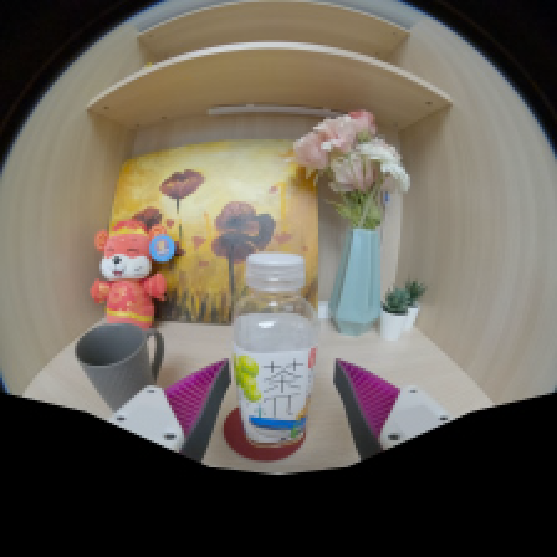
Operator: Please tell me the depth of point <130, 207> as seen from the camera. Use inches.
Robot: 16.1in
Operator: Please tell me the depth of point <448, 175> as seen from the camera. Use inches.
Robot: 11.1in
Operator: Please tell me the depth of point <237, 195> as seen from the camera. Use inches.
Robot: 16.2in
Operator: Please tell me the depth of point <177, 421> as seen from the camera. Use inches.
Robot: 2.9in
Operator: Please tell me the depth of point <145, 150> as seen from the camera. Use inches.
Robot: 16.9in
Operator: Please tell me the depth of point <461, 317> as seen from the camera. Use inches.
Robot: 10.8in
